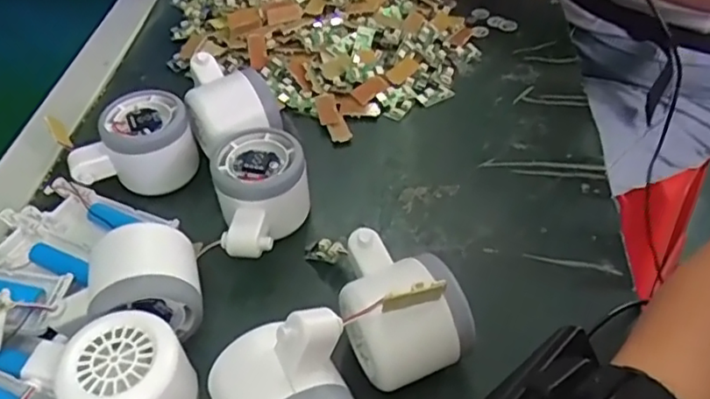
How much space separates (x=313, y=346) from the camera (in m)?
0.268

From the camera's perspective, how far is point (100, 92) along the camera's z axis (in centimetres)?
52.0

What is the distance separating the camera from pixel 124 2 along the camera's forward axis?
625 millimetres

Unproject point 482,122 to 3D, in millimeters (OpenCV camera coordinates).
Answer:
(98, -60, 470)

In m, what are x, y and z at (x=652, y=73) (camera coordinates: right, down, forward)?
(0.347, -0.148, 0.713)

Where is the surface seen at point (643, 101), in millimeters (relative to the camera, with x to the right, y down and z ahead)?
(339, -115, 717)

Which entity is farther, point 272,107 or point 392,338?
point 272,107

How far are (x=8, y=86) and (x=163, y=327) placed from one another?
56.9cm

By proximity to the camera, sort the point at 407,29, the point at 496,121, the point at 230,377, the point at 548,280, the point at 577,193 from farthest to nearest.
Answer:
1. the point at 407,29
2. the point at 496,121
3. the point at 577,193
4. the point at 548,280
5. the point at 230,377

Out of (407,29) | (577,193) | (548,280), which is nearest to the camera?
(548,280)

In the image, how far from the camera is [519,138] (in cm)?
45.6

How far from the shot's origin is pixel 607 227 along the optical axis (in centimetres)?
40.1

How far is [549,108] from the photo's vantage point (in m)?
0.482

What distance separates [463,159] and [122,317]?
0.834 ft

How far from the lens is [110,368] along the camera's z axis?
0.287m

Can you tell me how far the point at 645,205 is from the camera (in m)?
0.860

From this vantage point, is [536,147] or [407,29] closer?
[536,147]

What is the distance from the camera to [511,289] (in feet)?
1.215

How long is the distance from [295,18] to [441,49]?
0.132 meters

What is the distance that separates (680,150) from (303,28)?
0.487 metres

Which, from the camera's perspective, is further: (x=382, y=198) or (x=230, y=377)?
(x=382, y=198)

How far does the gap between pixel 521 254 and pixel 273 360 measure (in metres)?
0.184

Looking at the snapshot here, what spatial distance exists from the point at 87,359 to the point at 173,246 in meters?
0.081
